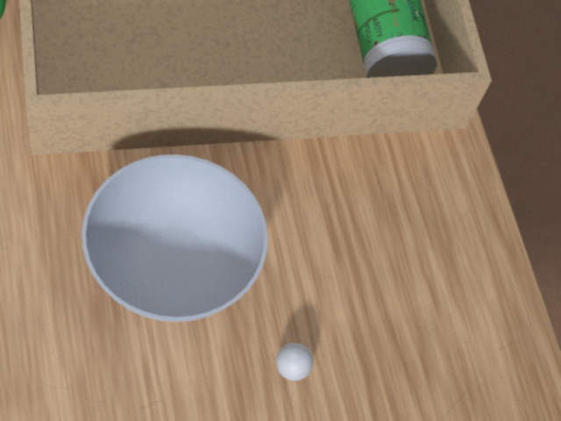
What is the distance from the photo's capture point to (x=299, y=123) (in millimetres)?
926

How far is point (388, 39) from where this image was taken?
0.935 metres

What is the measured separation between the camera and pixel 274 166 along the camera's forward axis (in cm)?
93.3

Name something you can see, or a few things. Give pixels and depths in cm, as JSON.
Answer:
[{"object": "ball", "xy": [294, 361], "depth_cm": 82.3}]

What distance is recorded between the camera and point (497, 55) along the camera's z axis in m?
1.927

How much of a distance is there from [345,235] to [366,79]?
130mm

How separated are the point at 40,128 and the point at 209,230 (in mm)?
157

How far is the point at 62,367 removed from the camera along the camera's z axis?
0.825 metres

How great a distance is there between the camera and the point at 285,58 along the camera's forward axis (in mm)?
983

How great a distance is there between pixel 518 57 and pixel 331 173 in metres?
1.090

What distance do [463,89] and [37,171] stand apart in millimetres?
361

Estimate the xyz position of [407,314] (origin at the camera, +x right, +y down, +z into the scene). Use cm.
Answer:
(10.2, 8.4, 88.5)

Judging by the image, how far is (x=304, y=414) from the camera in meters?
0.834

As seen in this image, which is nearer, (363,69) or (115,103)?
(115,103)

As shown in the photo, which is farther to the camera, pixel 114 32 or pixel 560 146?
pixel 560 146

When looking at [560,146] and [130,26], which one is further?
[560,146]

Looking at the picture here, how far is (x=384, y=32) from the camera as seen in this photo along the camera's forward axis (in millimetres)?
940

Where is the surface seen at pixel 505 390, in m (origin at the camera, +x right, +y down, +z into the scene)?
(0.178, 0.143, 0.866)
